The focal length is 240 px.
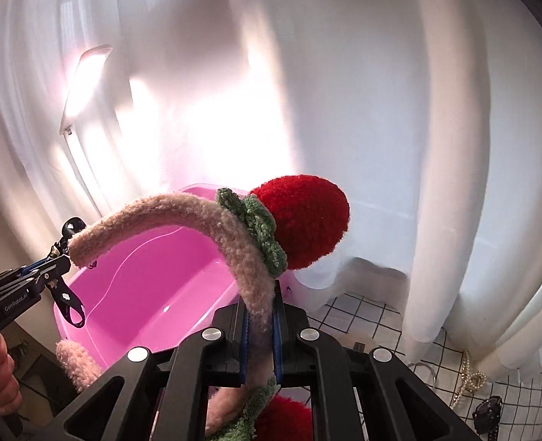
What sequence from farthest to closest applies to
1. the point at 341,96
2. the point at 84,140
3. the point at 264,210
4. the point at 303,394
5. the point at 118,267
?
the point at 84,140 > the point at 118,267 > the point at 303,394 > the point at 341,96 > the point at 264,210

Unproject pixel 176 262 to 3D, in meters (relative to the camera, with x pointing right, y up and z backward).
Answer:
(-0.193, -0.084, -0.447)

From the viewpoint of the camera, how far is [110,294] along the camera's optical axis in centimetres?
32.6

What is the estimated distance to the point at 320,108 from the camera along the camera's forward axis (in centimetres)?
21.2

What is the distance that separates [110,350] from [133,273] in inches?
5.93

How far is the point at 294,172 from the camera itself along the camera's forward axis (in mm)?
258

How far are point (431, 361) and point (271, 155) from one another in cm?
43.8

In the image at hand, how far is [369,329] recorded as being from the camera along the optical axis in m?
0.355

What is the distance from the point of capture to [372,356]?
62mm

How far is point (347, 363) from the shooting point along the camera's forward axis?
0.059 metres

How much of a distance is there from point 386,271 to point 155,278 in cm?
42.4

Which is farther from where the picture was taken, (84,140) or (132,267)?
(84,140)

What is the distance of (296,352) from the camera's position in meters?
0.070

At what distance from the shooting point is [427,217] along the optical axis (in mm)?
209

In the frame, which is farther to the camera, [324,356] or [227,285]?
[227,285]

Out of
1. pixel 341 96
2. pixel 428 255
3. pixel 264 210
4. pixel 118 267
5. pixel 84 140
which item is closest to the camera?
pixel 264 210

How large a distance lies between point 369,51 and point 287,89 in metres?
0.119

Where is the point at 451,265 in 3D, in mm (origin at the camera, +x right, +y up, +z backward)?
(177, -40, -176)

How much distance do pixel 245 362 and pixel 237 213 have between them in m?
0.063

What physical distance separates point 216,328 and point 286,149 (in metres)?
0.208

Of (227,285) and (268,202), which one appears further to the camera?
(227,285)

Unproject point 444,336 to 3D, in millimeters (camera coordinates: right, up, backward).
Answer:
(322, -204, -302)

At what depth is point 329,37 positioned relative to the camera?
7.59 inches
